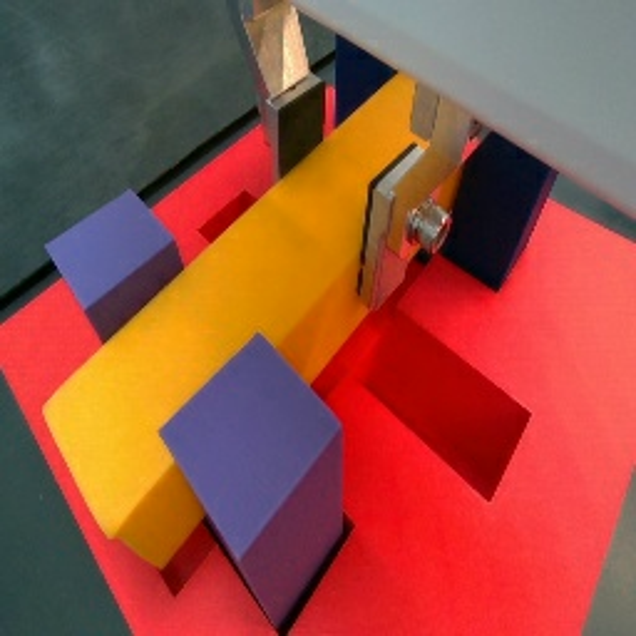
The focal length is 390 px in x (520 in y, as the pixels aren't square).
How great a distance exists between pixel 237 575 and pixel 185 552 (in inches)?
1.01

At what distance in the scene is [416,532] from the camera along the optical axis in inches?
4.97

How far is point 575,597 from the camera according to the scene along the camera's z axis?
115 mm

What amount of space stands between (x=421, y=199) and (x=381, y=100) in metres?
0.065

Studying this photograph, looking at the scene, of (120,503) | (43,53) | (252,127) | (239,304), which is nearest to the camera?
(120,503)

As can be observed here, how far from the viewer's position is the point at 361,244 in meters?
0.123

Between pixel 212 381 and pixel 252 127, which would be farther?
pixel 252 127

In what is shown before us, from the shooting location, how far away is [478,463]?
0.177 metres

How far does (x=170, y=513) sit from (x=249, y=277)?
5.4 centimetres

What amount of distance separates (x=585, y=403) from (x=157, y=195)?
11.92 inches

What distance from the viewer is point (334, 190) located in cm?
13.4

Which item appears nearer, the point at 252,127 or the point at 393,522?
the point at 393,522

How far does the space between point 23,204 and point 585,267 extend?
340 millimetres

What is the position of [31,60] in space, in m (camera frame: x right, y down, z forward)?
(-0.197, -0.137, 0.271)

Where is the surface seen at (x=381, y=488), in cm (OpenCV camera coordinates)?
(2.4, 4.3, 13.4)

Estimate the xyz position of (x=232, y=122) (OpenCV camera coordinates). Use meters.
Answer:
(-0.070, -0.133, 0.348)

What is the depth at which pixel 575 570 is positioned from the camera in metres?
0.118

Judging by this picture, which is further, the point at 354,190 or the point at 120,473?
the point at 354,190

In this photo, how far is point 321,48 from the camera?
0.399 metres

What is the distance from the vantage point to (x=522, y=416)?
14.8cm

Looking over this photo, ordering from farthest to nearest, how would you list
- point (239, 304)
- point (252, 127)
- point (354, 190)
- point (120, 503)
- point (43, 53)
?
point (252, 127) → point (43, 53) → point (354, 190) → point (239, 304) → point (120, 503)

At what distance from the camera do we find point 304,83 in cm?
13.2

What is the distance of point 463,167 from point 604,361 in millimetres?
80
